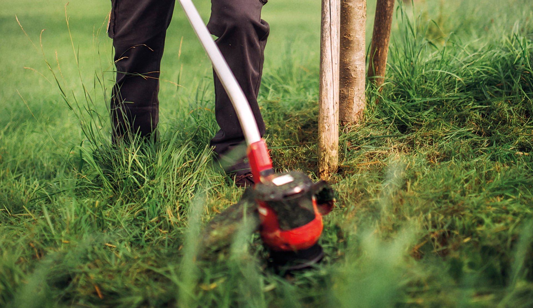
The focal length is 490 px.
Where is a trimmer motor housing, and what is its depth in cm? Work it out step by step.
Location: (292, 217)
Edge pixels: (290, 171), (295, 268)
Size in the image = √((295 − 290)² + (268 − 171)²) = 97 px
Physical size ≈ 17.0 cm
Distance from the camera = focal length × physical size / size in the image = 490 × 17.0 / 97 = 85.9 cm
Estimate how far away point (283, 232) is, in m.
0.842
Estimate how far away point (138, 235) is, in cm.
113.7
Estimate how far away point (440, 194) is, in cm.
106.3
